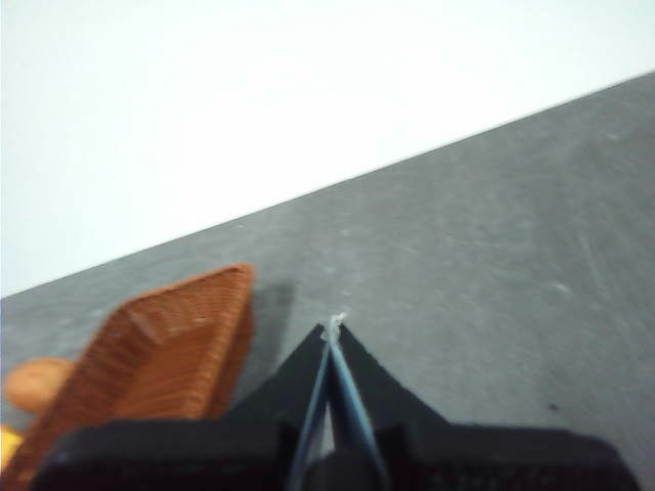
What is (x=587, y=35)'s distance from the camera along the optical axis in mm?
662

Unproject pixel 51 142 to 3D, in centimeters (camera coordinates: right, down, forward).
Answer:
(-47.4, -16.9, 77.3)

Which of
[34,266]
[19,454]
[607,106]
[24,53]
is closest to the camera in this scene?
[19,454]

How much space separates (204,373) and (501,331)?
0.25 meters

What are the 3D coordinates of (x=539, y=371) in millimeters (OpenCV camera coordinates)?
(150, 94, 340)

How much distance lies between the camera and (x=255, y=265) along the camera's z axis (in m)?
0.65

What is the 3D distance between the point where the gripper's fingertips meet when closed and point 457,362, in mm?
269

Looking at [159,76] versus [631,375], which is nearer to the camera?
[631,375]

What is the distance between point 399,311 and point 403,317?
1.1 centimetres

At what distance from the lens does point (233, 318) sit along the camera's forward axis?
43.8 centimetres

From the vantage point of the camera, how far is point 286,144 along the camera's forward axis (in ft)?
2.51

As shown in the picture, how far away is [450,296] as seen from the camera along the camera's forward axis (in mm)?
443

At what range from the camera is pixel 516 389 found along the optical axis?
335 mm

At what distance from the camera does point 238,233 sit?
76.8 cm

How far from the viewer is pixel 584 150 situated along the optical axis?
1.868 ft

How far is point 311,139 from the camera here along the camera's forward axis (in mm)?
759

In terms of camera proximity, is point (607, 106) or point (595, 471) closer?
point (595, 471)

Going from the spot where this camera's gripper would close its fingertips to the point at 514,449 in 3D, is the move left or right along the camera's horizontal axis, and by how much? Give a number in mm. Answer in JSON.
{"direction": "right", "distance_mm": 21}

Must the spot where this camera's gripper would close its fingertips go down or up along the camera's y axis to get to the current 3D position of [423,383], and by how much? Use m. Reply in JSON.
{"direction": "down", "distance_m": 0.086}

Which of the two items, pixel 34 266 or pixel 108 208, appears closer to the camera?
pixel 108 208

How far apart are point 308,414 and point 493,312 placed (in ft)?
1.16

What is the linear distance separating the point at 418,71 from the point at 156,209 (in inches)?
19.99

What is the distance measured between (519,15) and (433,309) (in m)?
0.47

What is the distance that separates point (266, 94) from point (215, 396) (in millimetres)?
495

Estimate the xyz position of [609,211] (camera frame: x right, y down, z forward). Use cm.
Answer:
(27.0, -3.3, 45.8)

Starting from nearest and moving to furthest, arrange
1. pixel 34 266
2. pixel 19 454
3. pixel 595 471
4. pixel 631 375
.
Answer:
pixel 595 471 → pixel 631 375 → pixel 19 454 → pixel 34 266

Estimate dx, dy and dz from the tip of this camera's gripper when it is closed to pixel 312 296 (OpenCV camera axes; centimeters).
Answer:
(-2.6, 3.4, 39.8)
